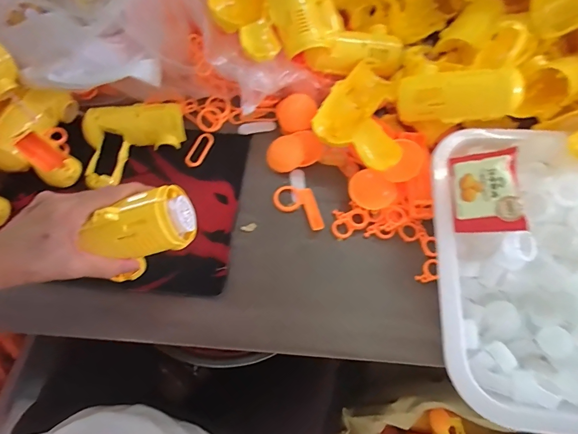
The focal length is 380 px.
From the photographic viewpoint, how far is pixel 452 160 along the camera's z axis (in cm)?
40.6

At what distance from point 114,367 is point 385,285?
53.1 centimetres

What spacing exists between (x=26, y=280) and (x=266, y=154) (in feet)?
1.013

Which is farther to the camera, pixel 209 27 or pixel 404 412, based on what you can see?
pixel 404 412

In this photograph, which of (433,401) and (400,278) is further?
(433,401)

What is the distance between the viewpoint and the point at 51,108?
0.497m

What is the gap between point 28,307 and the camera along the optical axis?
1.381 ft

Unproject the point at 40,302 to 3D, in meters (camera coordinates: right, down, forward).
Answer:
(-0.280, 0.096, 0.426)

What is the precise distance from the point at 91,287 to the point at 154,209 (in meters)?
0.178

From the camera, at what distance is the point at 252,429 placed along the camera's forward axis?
565mm

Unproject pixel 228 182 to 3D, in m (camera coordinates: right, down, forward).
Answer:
(-0.081, -0.045, 0.502)

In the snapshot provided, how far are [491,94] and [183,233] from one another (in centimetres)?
35.9

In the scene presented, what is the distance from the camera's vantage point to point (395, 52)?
51.8 cm

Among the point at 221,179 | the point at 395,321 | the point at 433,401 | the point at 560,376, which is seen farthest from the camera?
the point at 433,401

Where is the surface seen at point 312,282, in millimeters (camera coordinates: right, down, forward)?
(28, 78, 452)

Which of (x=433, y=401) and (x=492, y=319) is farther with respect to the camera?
(x=433, y=401)

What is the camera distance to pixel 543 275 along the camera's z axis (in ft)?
1.199

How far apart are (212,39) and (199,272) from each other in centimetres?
29.0

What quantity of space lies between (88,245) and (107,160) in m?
0.191

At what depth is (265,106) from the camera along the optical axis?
539mm

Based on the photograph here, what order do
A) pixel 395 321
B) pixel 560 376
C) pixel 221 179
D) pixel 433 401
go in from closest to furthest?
1. pixel 560 376
2. pixel 395 321
3. pixel 221 179
4. pixel 433 401

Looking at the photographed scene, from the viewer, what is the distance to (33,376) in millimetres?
630

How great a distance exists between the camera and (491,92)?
0.413 m
